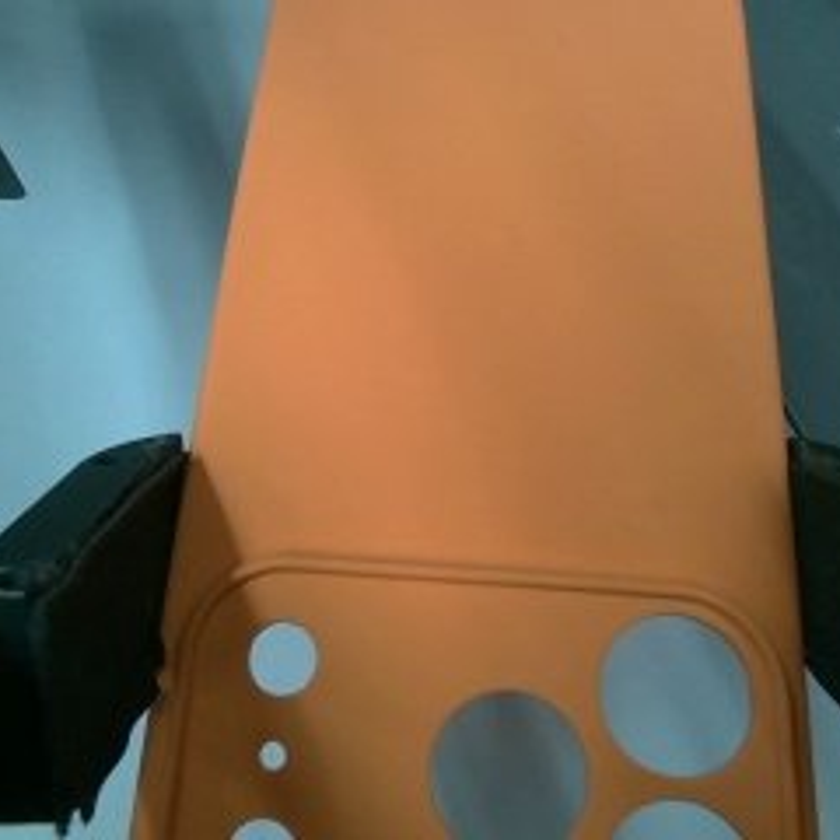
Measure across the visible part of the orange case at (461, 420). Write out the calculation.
Real size ≈ 6.6 cm
Edges: (197, 420), (782, 420)
Size in pixels = 782 - 197 = 585 px
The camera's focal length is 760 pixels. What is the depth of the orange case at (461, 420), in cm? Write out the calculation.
Depth = focal length * real size / size in pixels = 760 * 6.6 / 585 = 8.6 cm
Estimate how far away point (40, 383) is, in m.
0.191
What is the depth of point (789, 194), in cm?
19.5
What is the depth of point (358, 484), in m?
0.083
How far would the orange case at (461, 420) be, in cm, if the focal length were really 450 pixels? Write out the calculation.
Depth = focal length * real size / size in pixels = 450 * 6.6 / 585 = 5.1 cm
